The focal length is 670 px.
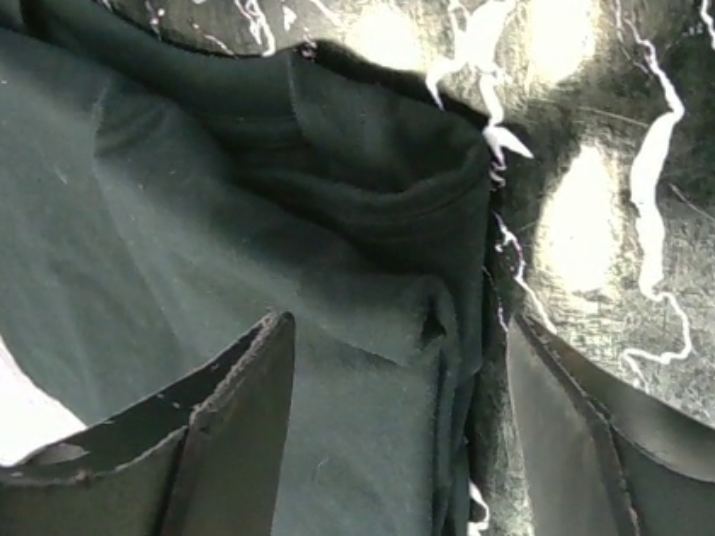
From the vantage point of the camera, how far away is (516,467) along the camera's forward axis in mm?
231

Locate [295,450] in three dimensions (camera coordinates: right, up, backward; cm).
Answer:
(-2.2, -6.6, -24.7)

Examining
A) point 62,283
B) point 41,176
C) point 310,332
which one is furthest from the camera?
point 62,283

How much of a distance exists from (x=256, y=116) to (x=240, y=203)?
0.120 feet

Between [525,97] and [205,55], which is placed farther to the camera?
[205,55]

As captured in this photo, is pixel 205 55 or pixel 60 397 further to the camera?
pixel 60 397

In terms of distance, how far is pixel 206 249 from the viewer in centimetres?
18.4

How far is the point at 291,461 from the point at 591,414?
18.3cm

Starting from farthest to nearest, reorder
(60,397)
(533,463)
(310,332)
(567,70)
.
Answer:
(60,397) → (310,332) → (567,70) → (533,463)

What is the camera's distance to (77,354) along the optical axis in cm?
33.1

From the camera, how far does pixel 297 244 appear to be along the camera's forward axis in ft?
0.565

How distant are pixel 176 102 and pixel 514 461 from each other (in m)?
0.166

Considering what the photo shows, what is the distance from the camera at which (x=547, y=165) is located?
0.161 metres

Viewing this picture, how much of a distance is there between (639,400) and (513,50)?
0.091m

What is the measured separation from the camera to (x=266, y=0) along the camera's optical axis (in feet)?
0.620

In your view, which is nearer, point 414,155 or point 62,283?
point 414,155

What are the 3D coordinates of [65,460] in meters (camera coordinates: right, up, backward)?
(-0.031, -0.021, -0.074)

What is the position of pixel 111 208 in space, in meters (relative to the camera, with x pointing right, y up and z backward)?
(-0.082, 0.020, -0.228)

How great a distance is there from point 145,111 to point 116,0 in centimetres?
4.9

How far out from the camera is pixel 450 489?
22.8cm

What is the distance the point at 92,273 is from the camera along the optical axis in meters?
0.292

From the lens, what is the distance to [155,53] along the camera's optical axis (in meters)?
0.224

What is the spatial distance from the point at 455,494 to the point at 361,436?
0.050 metres
